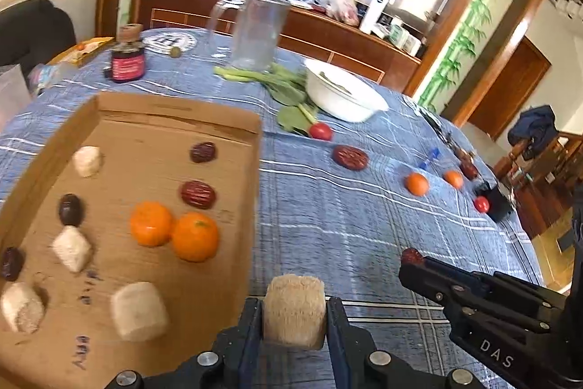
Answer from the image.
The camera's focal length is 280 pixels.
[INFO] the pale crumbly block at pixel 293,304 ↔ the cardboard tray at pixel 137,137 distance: 25.7 centimetres.
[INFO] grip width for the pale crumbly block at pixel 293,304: 2.6 centimetres.
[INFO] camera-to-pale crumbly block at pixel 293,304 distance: 10.9 centimetres.
